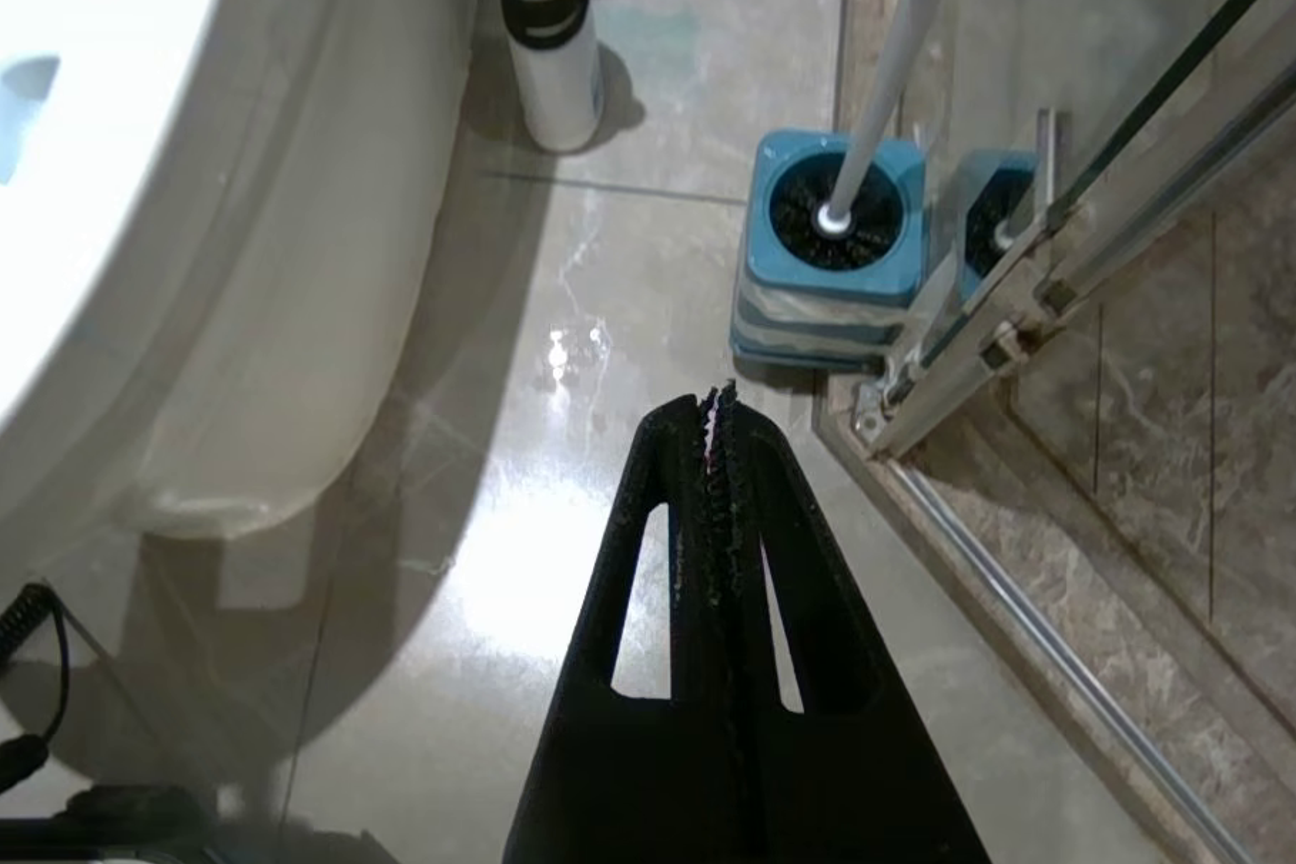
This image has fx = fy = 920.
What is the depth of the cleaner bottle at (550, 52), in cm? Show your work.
Real span ≈ 5.8 cm
Opposite edges: (513, 57), (596, 47)
Span in the image = √((596 − 513)² + (57 − 47)²) = 84 px
Distance = focal length × real span ÷ span in the image = 920 × 5.8 ÷ 84 = 63.5 cm
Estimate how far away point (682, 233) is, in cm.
70.6
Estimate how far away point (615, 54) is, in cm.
75.0
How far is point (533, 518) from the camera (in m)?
0.66
